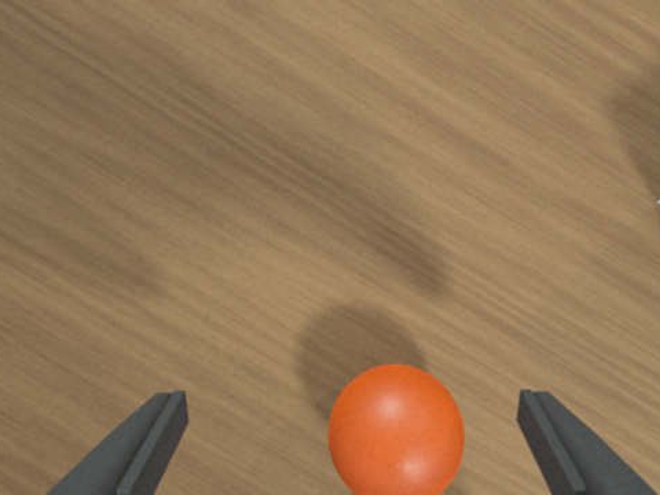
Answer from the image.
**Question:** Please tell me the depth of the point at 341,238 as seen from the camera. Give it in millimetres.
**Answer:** Approx. 145 mm.

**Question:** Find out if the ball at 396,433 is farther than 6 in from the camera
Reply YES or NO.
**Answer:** NO.

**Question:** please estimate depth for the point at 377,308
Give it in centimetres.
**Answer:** Approx. 14.5 cm.

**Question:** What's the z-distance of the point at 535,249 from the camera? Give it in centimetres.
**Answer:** Approx. 14.1 cm.

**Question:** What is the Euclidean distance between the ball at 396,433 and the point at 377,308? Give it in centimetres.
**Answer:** Approx. 4.1 cm.

